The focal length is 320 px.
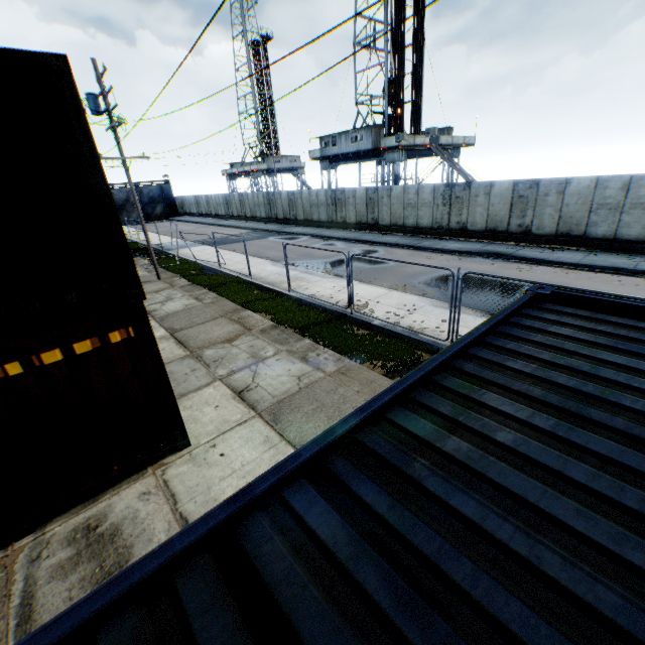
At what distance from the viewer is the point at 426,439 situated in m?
2.07

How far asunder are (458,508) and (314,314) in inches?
398

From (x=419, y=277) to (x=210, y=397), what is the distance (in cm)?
1112

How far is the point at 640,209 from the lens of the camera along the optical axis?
47.7 feet

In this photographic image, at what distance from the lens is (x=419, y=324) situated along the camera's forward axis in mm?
10188

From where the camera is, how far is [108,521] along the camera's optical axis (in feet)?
16.1

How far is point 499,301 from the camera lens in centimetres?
1177

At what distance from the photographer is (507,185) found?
1822 centimetres

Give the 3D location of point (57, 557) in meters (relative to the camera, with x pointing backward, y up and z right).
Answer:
(-4.46, -3.26, -3.66)

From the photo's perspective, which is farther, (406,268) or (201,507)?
(406,268)

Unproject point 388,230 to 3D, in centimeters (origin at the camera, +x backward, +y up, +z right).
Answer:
(-2534, 725, 519)

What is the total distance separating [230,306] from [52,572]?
9.62m

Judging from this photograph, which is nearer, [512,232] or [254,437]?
[254,437]

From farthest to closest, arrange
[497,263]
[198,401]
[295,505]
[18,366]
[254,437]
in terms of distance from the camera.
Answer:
[497,263] > [198,401] > [254,437] > [18,366] > [295,505]

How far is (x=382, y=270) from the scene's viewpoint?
16688mm

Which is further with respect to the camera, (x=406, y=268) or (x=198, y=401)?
(x=406, y=268)

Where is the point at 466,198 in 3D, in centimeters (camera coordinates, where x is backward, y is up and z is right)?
(-2014, 777, 897)

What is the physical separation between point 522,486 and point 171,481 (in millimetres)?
5533

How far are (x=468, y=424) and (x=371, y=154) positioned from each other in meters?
33.9

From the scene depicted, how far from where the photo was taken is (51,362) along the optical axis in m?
4.45

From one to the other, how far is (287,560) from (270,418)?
5.39 metres

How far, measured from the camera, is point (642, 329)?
3.13 meters

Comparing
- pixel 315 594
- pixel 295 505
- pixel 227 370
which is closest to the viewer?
pixel 315 594
